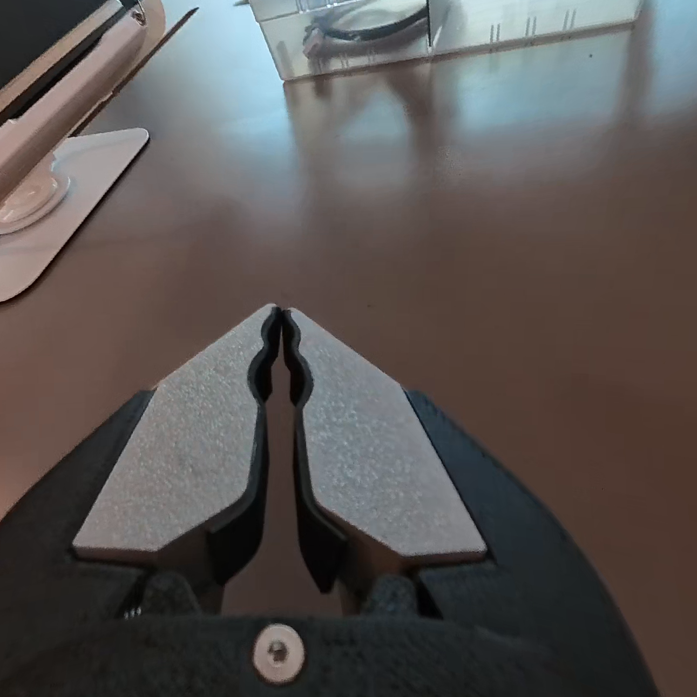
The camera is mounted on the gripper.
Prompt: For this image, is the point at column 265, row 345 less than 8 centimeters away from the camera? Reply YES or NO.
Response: NO

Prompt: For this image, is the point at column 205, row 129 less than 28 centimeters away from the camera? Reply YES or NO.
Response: NO

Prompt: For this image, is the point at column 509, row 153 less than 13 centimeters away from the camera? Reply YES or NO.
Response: NO

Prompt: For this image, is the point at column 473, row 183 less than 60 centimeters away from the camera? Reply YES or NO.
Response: YES

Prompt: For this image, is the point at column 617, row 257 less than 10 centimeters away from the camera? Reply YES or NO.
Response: NO

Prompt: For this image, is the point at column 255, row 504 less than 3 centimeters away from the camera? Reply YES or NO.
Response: NO

